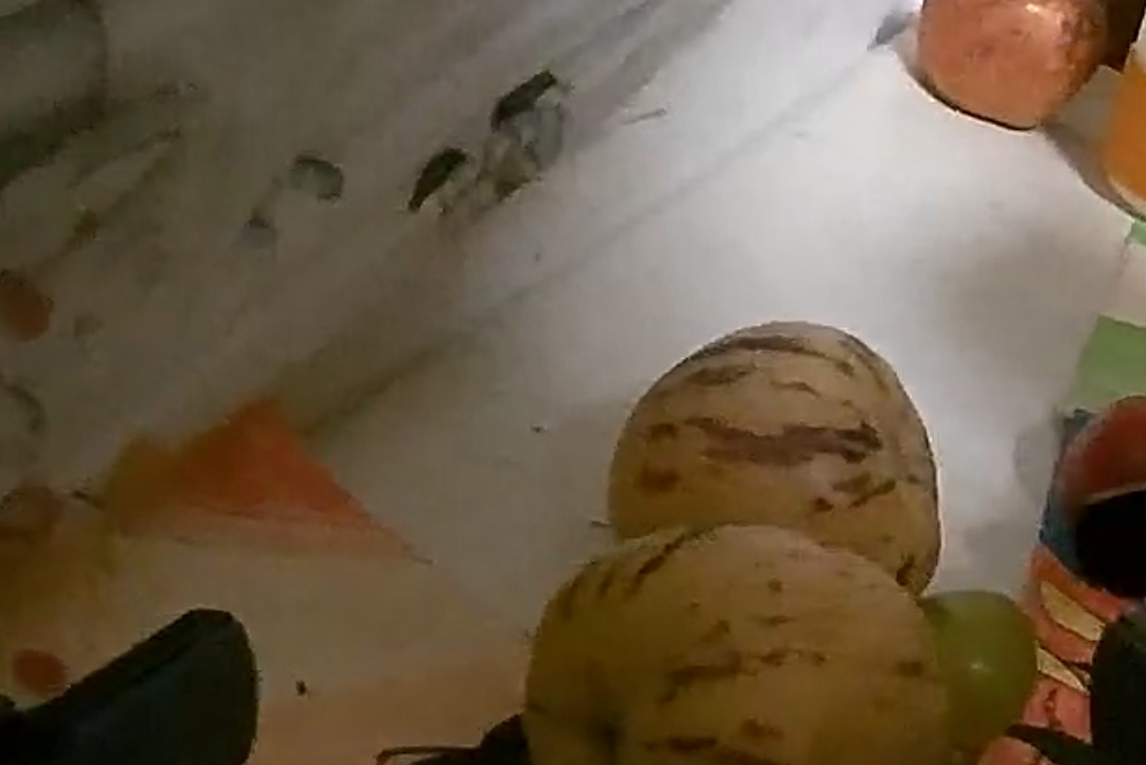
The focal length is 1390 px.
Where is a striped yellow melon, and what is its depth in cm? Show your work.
Pixel: (787, 427)
Opposite edges: (631, 415), (934, 470)
Size in the image = sqrt((934 - 631)^2 + (470 - 415)^2) = 308 px
Real size ≈ 4.8 cm
Depth = focal length * real size / size in the image = 1390 * 4.8 / 308 = 21.7 cm
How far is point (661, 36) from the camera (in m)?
0.25
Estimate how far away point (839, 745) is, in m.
0.15
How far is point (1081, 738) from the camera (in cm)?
21.7
